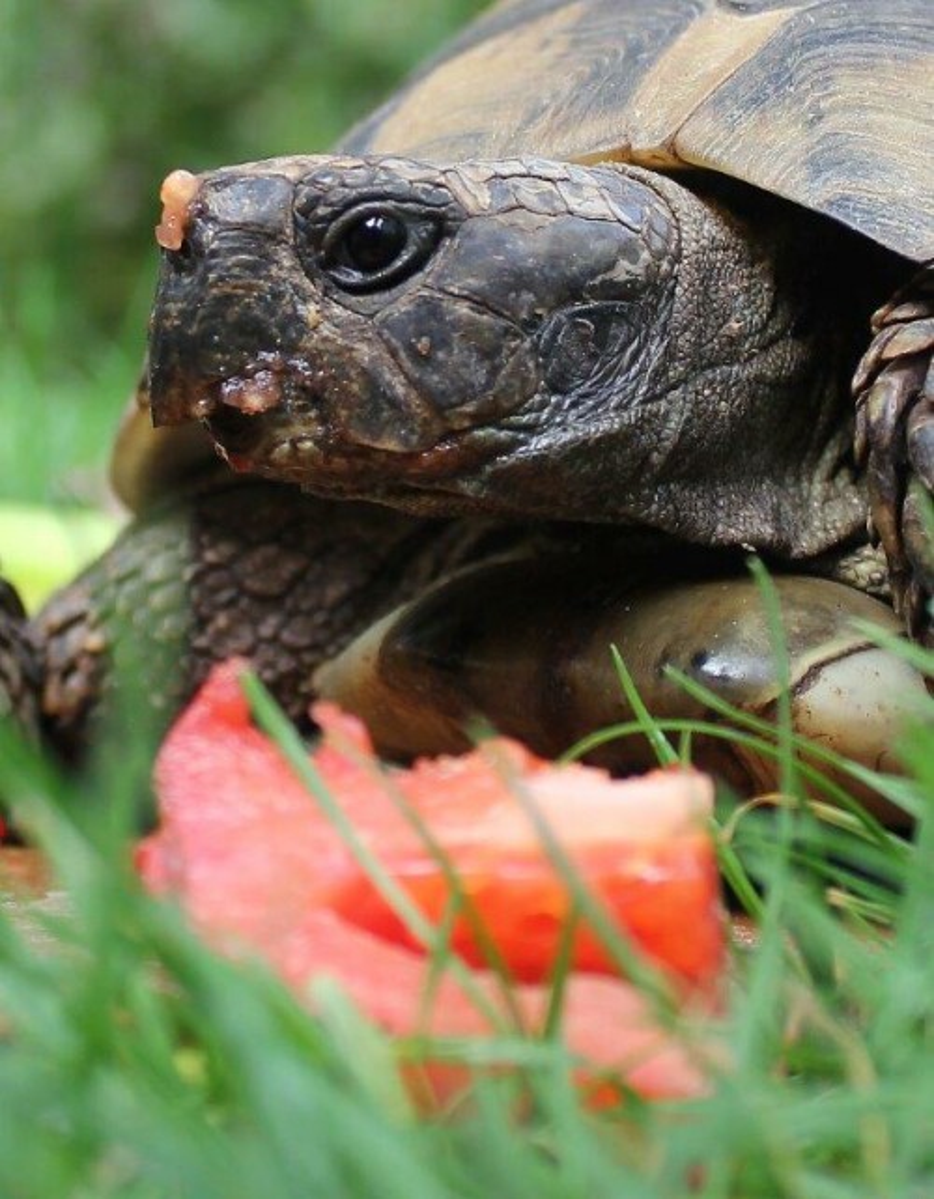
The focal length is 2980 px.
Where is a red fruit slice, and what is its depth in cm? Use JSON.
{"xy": [492, 854], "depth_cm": 19.5}
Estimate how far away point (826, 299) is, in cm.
27.9
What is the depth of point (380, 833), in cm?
19.9
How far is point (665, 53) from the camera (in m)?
0.289
